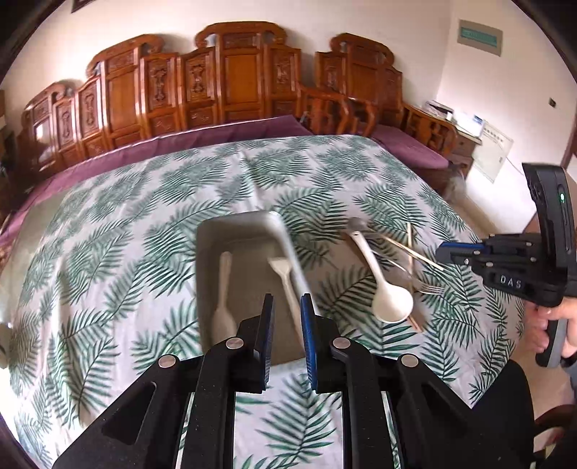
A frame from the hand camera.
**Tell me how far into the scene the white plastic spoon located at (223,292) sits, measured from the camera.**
Looking through the camera, the white plastic spoon located at (223,292) is about 27.2 centimetres away.

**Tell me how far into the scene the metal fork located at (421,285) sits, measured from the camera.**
Looking through the camera, the metal fork located at (421,285) is about 30.8 centimetres away.

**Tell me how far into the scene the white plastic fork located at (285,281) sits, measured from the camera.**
Looking through the camera, the white plastic fork located at (285,281) is about 28.3 centimetres away.

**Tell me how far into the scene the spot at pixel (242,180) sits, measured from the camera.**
Looking through the camera, the spot at pixel (242,180) is about 46.6 centimetres away.

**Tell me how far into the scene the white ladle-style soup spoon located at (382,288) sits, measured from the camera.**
Looking through the camera, the white ladle-style soup spoon located at (382,288) is about 29.1 centimetres away.

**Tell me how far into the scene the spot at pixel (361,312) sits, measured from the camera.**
Looking through the camera, the spot at pixel (361,312) is about 27.7 centimetres away.

